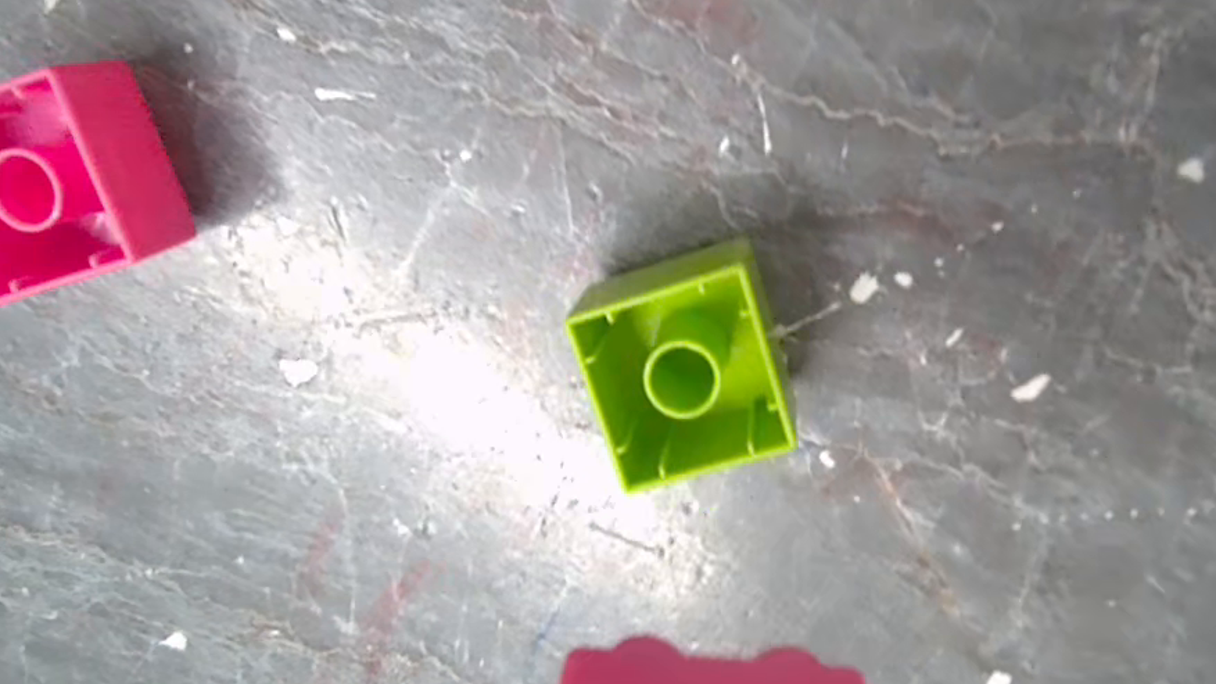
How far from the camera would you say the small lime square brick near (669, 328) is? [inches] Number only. 6.3
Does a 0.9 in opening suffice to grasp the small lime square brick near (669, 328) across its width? No
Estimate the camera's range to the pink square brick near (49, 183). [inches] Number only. 6.4
